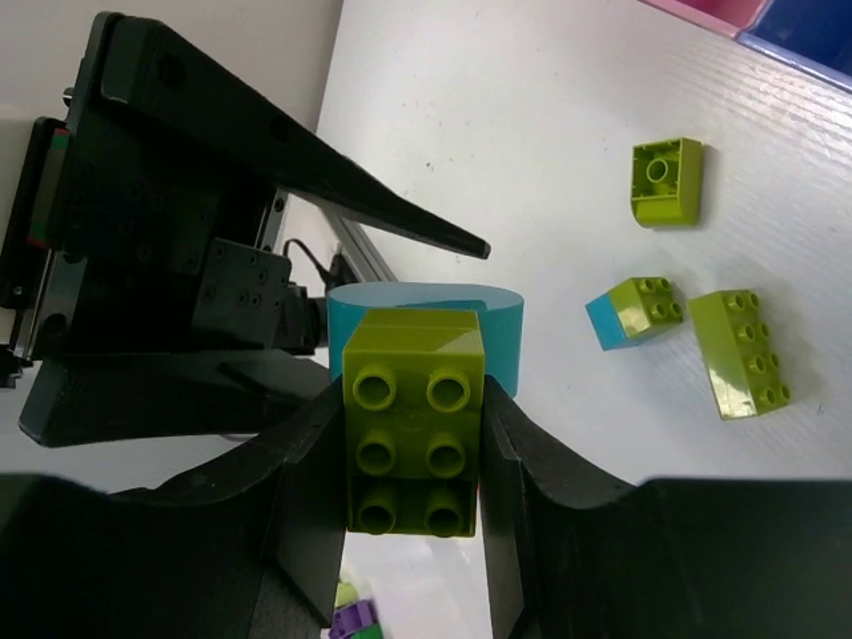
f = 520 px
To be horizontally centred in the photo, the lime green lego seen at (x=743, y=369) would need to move left.
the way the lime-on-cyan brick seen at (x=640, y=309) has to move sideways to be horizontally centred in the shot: left.
